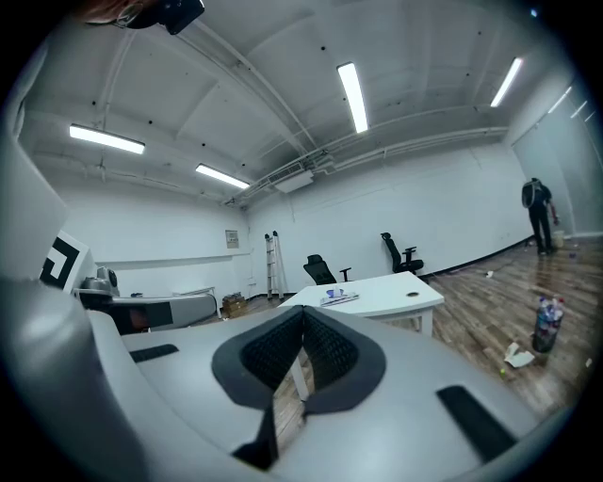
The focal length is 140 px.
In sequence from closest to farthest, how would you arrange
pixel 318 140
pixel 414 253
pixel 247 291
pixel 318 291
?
pixel 318 291
pixel 414 253
pixel 318 140
pixel 247 291

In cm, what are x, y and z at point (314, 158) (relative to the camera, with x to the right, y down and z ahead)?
(28.0, -181.6, 301.7)

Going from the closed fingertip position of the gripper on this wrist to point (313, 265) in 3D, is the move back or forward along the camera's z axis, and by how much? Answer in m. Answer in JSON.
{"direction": "forward", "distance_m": 2.493}

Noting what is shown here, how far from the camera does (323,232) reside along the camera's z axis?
3.466 m

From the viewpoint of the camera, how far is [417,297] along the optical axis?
50.9 cm

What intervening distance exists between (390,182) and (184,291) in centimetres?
520.3

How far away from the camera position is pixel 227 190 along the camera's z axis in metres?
3.650

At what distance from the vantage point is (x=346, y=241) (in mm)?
3206

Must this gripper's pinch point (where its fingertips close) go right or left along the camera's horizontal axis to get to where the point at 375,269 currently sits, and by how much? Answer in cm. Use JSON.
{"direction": "right", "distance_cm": 161.4}

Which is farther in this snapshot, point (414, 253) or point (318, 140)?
point (318, 140)

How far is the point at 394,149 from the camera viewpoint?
2.342 metres

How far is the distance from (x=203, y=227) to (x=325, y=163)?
3.397 m

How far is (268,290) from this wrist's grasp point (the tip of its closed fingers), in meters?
4.040

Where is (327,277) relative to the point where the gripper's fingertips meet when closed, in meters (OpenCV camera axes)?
(0.469, 0.669, 2.410)

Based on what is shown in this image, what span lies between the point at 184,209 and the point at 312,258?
128.50 inches

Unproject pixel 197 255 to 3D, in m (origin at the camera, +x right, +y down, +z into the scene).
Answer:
(-2.532, 0.436, 2.985)

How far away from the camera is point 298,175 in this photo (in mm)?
3076

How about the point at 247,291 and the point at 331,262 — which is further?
the point at 247,291

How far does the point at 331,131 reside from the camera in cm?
273.9

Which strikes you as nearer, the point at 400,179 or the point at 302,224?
the point at 400,179

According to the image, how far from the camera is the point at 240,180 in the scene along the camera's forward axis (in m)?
2.703

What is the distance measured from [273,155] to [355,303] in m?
3.435

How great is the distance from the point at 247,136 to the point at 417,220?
383.7cm

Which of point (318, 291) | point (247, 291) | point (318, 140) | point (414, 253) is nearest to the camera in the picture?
point (318, 291)

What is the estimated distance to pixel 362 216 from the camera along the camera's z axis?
304.8 cm

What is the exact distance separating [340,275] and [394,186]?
2.358 metres

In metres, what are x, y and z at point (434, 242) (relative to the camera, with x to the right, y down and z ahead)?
(2.729, 0.098, 2.300)
